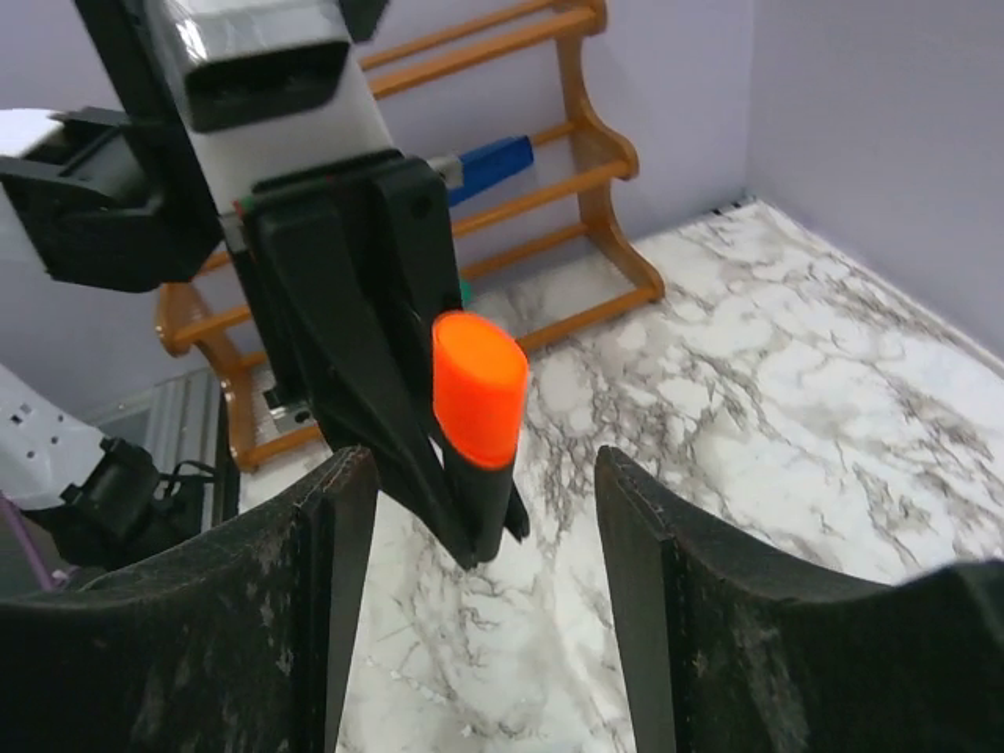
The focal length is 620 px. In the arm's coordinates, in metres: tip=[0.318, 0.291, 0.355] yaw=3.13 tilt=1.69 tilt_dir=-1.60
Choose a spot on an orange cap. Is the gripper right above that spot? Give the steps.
Orange cap: at (479, 364)
Spot straight below the gripper: (482, 461)
Offset right in the picture ≈ 0.004 m
Offset up in the picture ≈ 0.007 m
Picture right, in the arm's axes = (cos(yaw), sin(yaw)) = (cos(3.13), sin(3.13)) = (-1.000, 0.012)
Picture up, in the arm's axes = (-sin(yaw), cos(yaw)) = (-0.012, -1.000)
Move = offset right × picture right + offset up × picture up = 0.004 × (-1.000, 0.012) + 0.007 × (-0.012, -1.000) = (-0.004, -0.007) m
Goal = tip + move = (0.318, 0.291) + (-0.004, -0.007) = (0.314, 0.284) m
Distance to move = √((-0.004)² + (-0.007)²) = 0.008 m
Lined up (within 0.02 m)? 0.008 < 0.02, so yes
